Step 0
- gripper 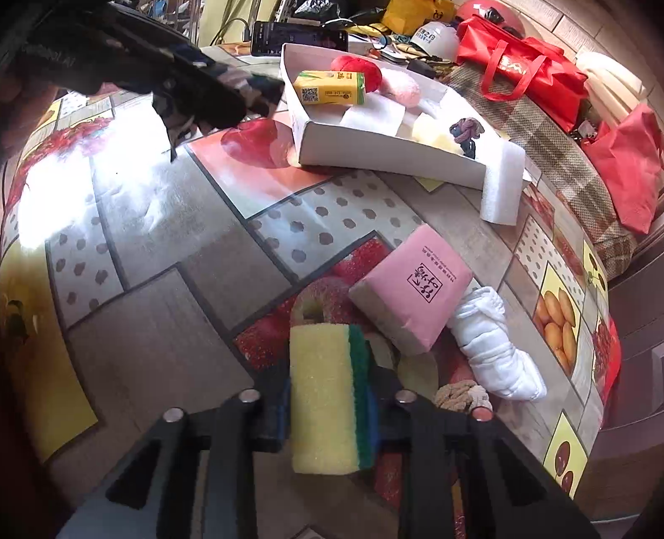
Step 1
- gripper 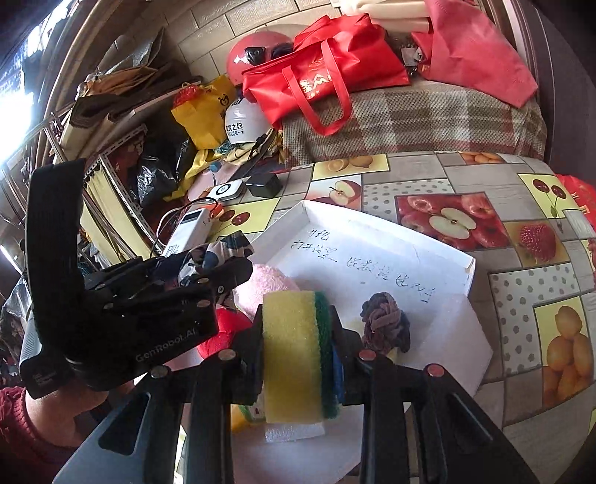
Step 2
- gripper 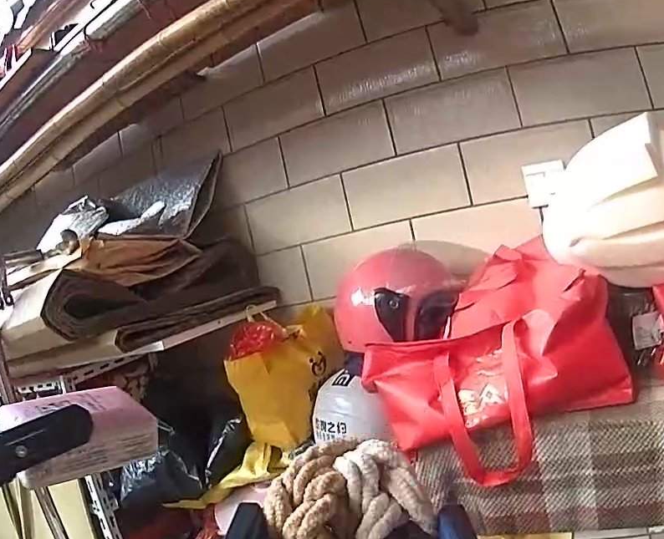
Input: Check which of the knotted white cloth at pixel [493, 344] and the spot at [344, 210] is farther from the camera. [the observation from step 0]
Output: the spot at [344, 210]
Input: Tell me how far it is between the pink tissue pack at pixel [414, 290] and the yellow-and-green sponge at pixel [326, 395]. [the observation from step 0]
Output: 71 millimetres
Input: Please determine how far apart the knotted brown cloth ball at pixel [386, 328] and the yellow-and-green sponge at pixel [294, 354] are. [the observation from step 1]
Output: 99 millimetres
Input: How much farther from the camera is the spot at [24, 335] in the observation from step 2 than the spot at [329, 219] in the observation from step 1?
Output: 490 millimetres
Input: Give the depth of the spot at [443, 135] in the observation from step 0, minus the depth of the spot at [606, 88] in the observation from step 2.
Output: -645 millimetres
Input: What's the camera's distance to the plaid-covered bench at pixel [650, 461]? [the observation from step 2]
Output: 590 millimetres
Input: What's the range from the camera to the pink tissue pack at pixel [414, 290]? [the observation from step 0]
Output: 126 millimetres
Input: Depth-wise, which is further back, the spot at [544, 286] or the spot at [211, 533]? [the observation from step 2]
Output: the spot at [211, 533]
